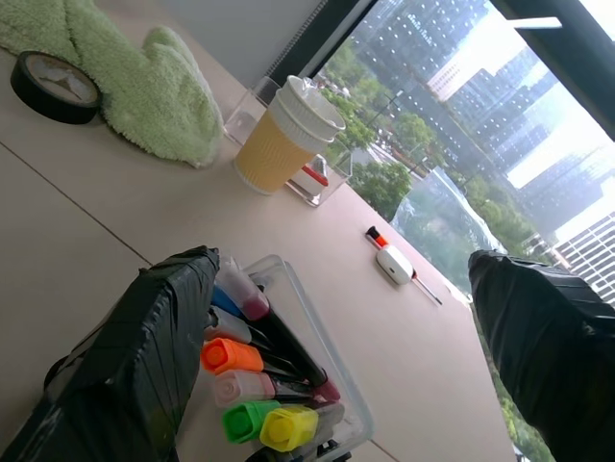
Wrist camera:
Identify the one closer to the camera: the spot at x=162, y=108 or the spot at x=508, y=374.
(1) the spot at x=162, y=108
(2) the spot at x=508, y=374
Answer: 2
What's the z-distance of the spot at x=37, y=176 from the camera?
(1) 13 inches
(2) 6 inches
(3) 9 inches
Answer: 3
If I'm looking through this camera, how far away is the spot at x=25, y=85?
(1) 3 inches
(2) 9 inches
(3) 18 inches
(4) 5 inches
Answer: 2
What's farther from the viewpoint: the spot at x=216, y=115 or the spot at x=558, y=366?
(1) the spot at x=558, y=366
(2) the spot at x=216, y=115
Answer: 2
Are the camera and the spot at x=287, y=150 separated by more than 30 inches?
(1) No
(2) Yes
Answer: 1
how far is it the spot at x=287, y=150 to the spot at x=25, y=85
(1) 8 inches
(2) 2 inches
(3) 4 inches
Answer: 1
